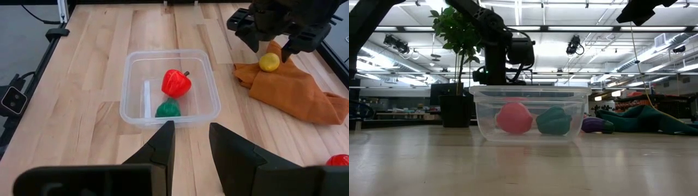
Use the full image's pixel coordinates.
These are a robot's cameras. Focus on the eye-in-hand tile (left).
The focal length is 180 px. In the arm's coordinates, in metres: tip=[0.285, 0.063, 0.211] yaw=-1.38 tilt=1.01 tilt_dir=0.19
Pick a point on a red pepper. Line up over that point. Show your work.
Red pepper: at (176, 82)
Where the gripper would land: (180, 194)
Gap right in the image ≈ -0.005 m
Gap up in the image ≈ 0.190 m
Image right, in the arm's axes = (cos(yaw), sin(yaw)) = (cos(-1.38), sin(-1.38)) = (0.190, -0.982)
Image up, in the arm's axes = (-sin(yaw), cos(yaw)) = (0.982, 0.190)
Move = gap right * image right + gap up * image up = -0.005 * (0.190, -0.982) + 0.190 * (0.982, 0.190) = (0.186, 0.041) m
New position = tip + move = (0.285, 0.063) + (0.186, 0.041) = (0.471, 0.104) m
Length of the move = sqrt(0.186^2 + 0.041^2) = 0.190 m
Lined up to begin with (within 0.02 m)? 0.190 >= 0.02, so no
